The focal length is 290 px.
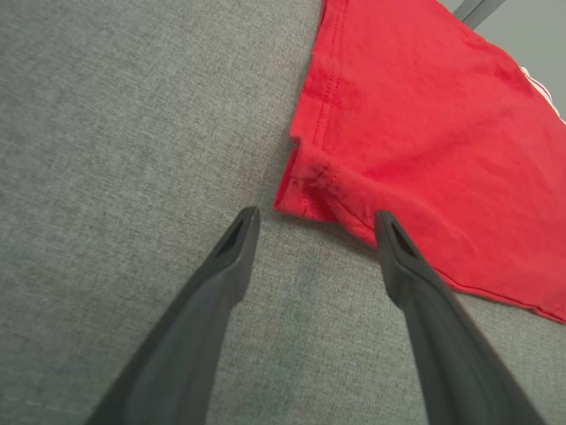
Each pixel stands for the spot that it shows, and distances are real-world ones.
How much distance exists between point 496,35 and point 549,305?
678 millimetres

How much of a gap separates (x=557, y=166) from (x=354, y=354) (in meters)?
0.276

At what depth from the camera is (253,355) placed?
10.5 cm

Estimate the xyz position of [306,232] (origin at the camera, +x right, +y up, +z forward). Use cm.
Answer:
(1.0, -0.9, 12.5)

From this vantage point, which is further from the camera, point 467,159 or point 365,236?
point 467,159

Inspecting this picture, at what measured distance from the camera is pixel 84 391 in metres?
0.086

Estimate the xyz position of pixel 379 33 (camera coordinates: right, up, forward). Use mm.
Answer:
(66, 123, 190)

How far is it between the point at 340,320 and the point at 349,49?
15.2 centimetres

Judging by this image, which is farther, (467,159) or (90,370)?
(467,159)

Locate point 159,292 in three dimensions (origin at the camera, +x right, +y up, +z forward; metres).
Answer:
(-0.041, -0.027, 0.100)

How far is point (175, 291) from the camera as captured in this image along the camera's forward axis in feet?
0.333

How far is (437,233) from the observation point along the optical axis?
0.495ft

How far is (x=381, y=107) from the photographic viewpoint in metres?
0.159

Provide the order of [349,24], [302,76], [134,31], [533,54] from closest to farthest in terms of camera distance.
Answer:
[134,31] → [302,76] → [349,24] → [533,54]

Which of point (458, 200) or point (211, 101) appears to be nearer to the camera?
point (211, 101)

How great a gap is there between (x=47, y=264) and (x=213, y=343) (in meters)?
0.058

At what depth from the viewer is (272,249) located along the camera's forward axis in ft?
0.384

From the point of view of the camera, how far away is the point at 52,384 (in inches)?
3.28

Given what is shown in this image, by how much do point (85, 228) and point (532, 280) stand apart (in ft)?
0.776

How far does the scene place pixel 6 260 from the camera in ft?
0.282

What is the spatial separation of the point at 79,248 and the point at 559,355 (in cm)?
27.2

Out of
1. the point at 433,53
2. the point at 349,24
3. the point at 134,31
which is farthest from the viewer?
the point at 433,53

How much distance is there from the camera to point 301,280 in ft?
0.388
